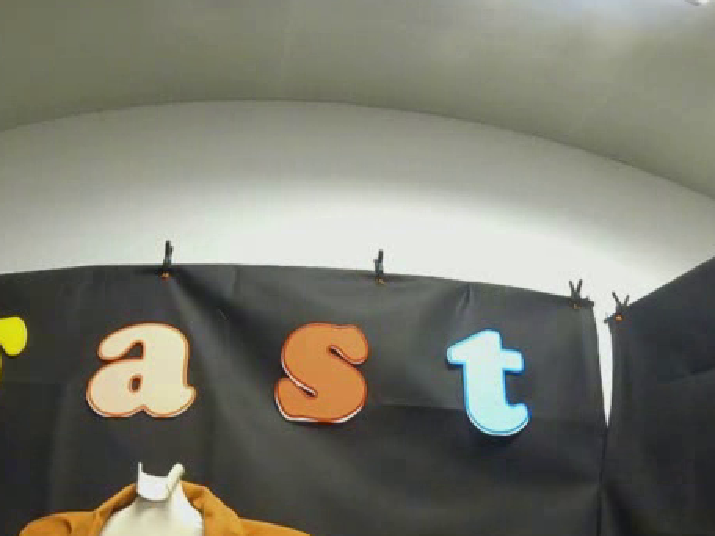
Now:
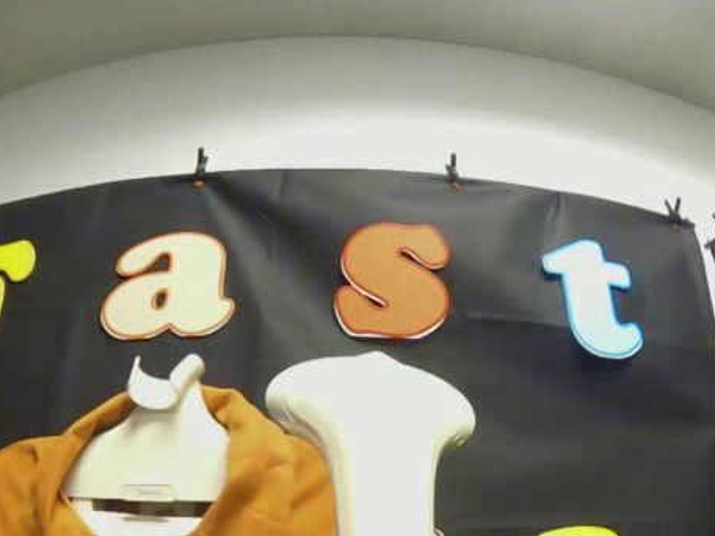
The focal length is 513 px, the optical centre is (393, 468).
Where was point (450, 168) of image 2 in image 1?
[377, 264]
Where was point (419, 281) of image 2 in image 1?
[343, 374]
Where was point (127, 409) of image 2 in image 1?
[133, 498]
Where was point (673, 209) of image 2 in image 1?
[575, 290]
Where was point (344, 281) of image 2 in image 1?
[283, 373]
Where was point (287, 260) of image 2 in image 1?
[238, 351]
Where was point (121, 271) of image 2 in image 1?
[102, 356]
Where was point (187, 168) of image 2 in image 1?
[156, 259]
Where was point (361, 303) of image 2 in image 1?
[296, 392]
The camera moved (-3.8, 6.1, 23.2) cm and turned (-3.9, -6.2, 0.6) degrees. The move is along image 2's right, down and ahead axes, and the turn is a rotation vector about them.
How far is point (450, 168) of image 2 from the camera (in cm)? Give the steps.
In image 1: (377, 264)
Lens distortion: too large to triangulate
Estimated depth ≈ 88.0 cm
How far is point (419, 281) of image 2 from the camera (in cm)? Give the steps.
In image 1: (343, 374)
Lens distortion: too large to triangulate
Estimated depth ≈ 82.3 cm
